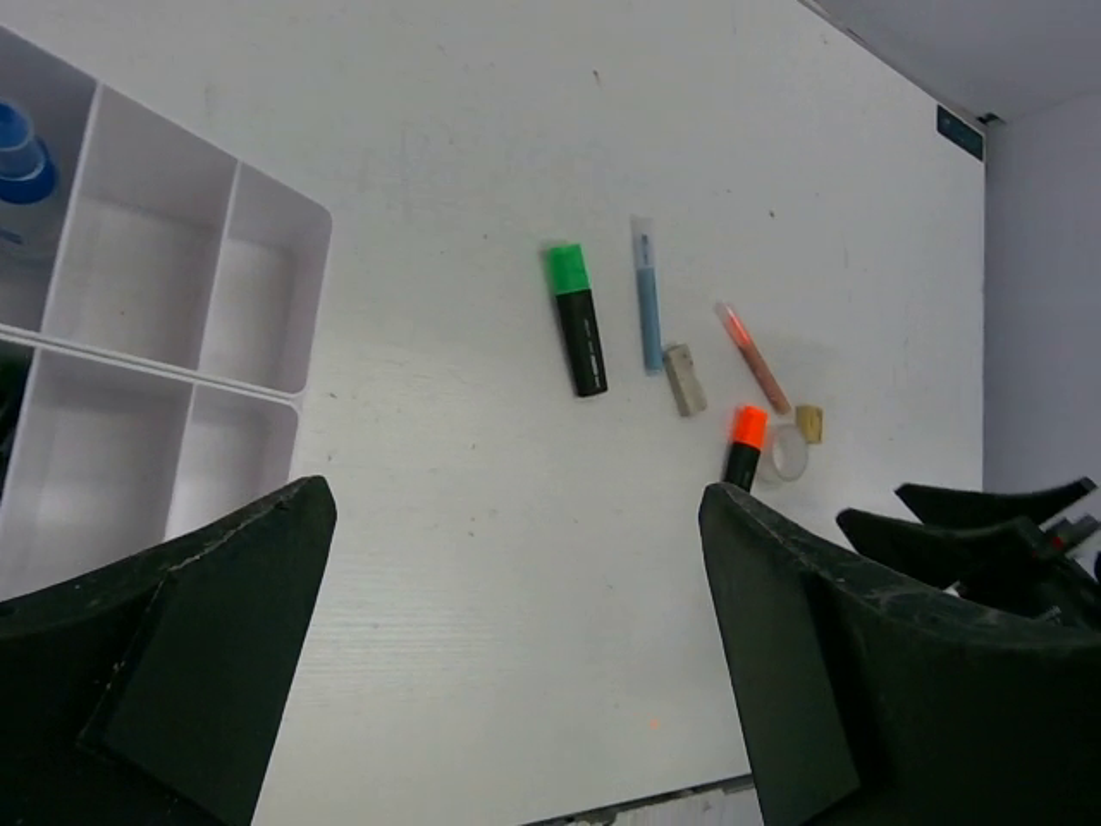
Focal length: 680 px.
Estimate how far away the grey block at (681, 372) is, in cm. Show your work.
Physical size ≈ 5.7 cm
Edge pixels: (672, 345), (695, 414)
Size in the image = √((695 - 672)² + (414 - 345)²) = 73 px
Distance = focal length · physical size / size in the image = 680 · 5.7 / 73 = 53.1 cm
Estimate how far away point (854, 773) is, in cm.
7.8
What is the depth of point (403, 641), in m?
0.406
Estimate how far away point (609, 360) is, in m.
0.497
